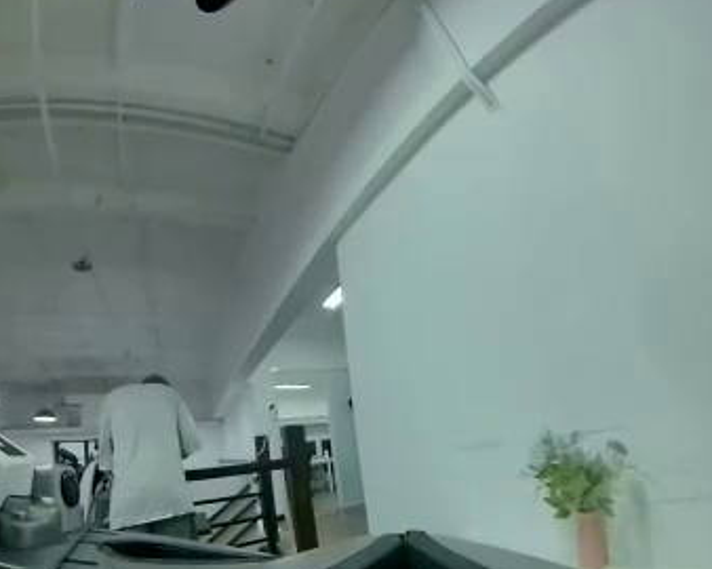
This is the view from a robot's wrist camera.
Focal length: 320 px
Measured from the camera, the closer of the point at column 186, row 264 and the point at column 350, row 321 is the point at column 350, row 321.
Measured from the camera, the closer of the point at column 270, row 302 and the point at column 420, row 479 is the point at column 420, row 479.
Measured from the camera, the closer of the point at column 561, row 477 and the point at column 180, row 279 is the point at column 561, row 477.
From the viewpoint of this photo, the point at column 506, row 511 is 0.60 metres away.
